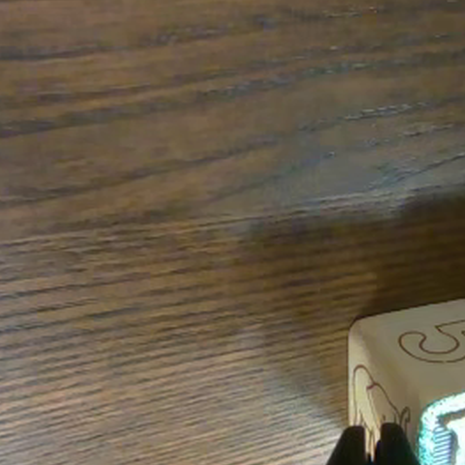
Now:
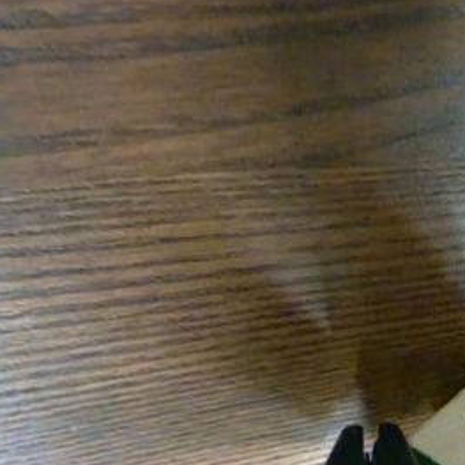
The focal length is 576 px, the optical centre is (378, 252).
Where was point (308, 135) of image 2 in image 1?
[145, 195]
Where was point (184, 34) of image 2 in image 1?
[21, 120]
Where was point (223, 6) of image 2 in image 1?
[54, 94]
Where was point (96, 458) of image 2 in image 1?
out of view
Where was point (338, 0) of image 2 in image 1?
[159, 83]
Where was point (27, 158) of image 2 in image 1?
out of view
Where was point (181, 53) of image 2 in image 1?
[20, 136]
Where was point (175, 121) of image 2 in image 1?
[21, 192]
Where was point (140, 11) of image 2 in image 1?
out of view
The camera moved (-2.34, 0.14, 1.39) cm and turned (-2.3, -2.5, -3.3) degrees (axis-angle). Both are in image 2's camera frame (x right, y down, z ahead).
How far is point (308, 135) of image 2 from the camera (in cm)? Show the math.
Match in image 1: (145, 195)
Lens distortion: small
Corrected for the turn = (145, 195) rotated by (2.3, 2.5, 3.3) degrees = (177, 160)
Shift in x = 177 - 308 = -131 px
Pixels from centre = 177 - 378 = -201 px
Depth = (focal length × move right - pixels from centre × move ahead) / shift = (576 × (-2.34) - (-201) × 1.39) / (-131) = (-1347.84 - (-279.39)) / (-131) = -1068.45 / (-131) = 8.2 cm
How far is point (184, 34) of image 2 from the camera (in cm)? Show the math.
Match in image 1: (21, 120)
Lens distortion: small
Corrected for the turn = (21, 120) rotated by (2.3, 2.5, 3.3) degrees = (60, 80)
Shift in x = 60 - 184 = -124 px
Pixels from centre = 60 - 378 = -318 px
Depth = (focal length × move right - pixels from centre × move ahead) / shift = (576 × (-2.34) - (-318) × 1.39) / (-124) = (-1347.84 - (-442.02)) / (-124) = -905.82 / (-124) = 7.3 cm
